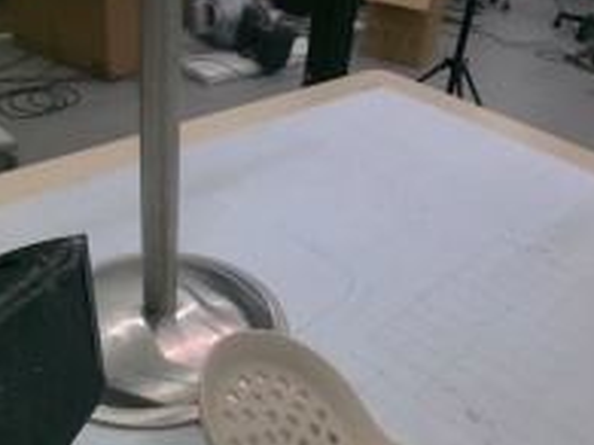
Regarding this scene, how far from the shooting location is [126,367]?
1.160 feet

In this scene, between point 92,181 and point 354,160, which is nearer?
point 92,181

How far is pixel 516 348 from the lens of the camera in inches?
15.98

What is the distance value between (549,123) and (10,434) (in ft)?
8.974

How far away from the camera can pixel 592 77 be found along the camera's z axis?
3.166 m

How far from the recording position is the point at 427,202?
55.7 cm

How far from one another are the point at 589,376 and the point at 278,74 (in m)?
2.353

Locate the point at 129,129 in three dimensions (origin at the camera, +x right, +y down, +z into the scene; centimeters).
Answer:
(-50.7, -28.4, 207.1)

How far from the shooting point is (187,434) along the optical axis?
32.8 centimetres

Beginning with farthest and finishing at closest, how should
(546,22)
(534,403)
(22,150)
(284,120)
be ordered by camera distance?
(546,22)
(22,150)
(284,120)
(534,403)

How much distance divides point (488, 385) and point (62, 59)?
2.411m

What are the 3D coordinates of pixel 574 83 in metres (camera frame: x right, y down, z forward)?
(1.312, -0.656, 3.034)

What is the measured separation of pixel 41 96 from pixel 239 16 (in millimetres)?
835

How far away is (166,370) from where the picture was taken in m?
0.354

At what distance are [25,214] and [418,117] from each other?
41.8 cm

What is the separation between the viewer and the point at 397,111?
72.7 cm

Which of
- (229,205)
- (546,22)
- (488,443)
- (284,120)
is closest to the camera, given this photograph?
(488,443)

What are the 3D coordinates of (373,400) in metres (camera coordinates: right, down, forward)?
(0.042, 0.097, 0.356)

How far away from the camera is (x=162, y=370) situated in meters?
0.354

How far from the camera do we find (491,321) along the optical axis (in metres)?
0.426

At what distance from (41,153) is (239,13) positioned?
1090mm

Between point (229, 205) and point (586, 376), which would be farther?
point (229, 205)
